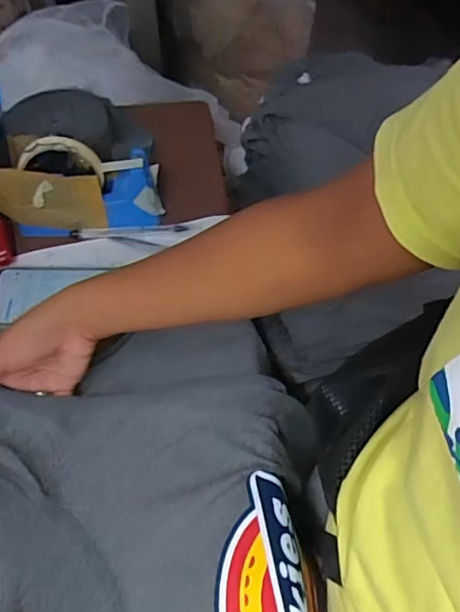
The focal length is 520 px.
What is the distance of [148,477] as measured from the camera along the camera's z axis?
0.429 meters

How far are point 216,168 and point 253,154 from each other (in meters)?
0.081

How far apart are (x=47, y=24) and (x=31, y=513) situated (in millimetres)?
835

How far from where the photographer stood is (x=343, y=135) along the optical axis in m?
0.736

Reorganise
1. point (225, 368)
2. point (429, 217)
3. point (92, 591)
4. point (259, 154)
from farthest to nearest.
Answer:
point (259, 154), point (225, 368), point (92, 591), point (429, 217)

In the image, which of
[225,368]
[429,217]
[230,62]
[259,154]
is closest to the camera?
[429,217]

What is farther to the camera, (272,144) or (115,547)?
(272,144)

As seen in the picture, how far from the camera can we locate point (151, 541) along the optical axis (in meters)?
0.396

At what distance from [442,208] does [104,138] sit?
0.479m

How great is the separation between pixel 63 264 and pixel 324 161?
1.262 feet

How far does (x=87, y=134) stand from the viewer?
64.3cm

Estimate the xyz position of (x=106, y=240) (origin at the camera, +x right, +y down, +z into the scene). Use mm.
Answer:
(-141, -74, 591)

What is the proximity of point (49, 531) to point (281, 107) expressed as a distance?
62.6 cm

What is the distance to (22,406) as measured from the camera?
1.421 feet

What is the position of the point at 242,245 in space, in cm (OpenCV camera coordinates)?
(0.9, -4.2, 37.7)

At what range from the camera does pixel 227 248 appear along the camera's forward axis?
38.1cm

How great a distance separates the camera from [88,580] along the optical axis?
0.379 m

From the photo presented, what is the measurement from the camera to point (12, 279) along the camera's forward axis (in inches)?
21.67

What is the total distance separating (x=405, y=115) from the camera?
0.298 meters

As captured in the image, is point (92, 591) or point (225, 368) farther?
point (225, 368)

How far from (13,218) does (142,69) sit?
0.442m

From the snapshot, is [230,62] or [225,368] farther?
[230,62]

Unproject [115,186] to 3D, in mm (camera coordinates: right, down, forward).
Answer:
(-128, -132, 585)
